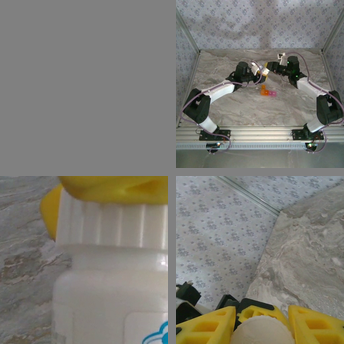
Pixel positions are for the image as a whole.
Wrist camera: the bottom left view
Input: how far away is the white bottle located at (134,331) from the camera in this shot
(in m) No need to be exact.
Output: 0.05 m
Input: What is the distance between the camera and the ribbed white cap located at (137,231) in m? No need to be exact.
Output: 0.05 m
Input: How far into the scene is the surface at (67,219), counting from the camera in m? No need to be exact.
Output: 0.06 m
